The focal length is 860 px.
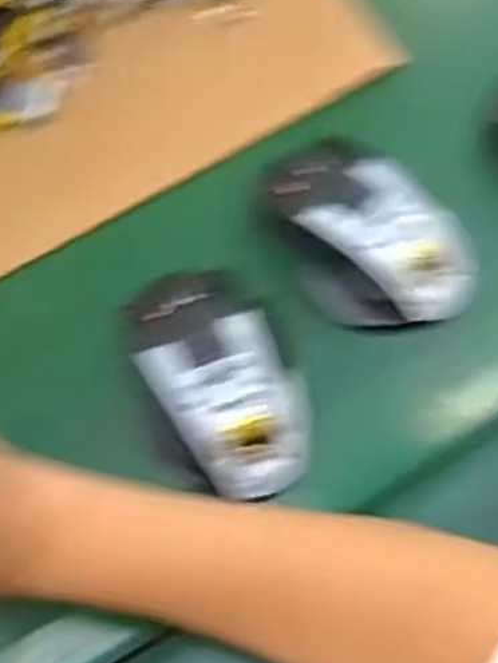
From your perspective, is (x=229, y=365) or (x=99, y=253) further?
(x=99, y=253)

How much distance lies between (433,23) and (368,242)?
0.40 metres

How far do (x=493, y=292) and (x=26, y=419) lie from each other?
0.29 meters

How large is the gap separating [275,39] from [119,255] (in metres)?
0.18

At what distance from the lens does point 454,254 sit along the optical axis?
432 millimetres

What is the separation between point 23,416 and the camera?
0.43 m

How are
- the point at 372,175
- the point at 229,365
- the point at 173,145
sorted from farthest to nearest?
the point at 173,145, the point at 372,175, the point at 229,365

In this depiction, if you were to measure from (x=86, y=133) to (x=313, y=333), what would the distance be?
0.18 meters

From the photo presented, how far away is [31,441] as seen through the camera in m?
0.43

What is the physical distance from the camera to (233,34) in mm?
524

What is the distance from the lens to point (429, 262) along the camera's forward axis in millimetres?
425

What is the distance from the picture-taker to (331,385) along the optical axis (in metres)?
0.45

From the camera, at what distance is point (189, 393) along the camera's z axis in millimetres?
381

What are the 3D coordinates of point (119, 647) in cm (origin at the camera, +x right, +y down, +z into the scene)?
(-5.5, 13.6, 35.8)

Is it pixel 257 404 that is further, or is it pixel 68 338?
pixel 68 338

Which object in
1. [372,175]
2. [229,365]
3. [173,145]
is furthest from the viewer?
[173,145]

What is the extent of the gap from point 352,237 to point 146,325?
0.11 m

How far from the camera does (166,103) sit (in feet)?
1.69

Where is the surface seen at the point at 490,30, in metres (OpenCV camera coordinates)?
(0.206, -0.256, 0.757)

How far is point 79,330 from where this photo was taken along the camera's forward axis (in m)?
0.44

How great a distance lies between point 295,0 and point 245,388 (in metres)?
0.27

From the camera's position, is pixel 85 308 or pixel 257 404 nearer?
pixel 257 404

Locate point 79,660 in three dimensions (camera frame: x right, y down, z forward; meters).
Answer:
(-0.072, 0.141, 0.354)
